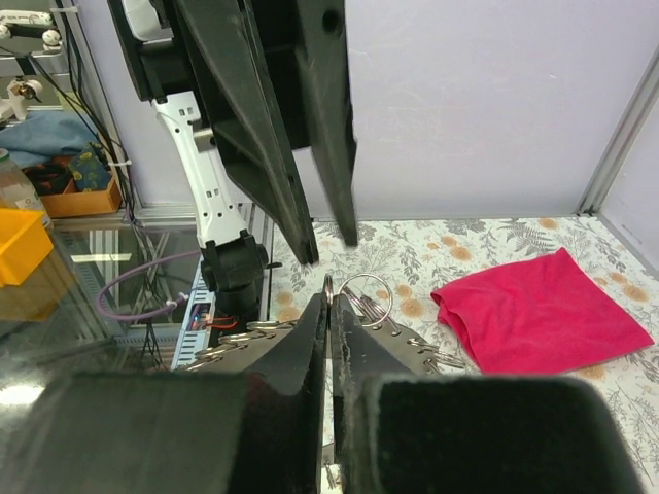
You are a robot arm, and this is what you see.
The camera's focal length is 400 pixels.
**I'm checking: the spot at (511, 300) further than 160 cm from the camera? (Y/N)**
N

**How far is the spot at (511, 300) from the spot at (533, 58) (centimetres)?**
44.1 cm

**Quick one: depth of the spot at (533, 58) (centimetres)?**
72.2 cm

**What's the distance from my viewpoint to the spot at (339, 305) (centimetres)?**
13.0 cm

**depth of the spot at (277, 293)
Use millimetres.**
675 mm

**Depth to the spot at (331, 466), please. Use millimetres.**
89 mm

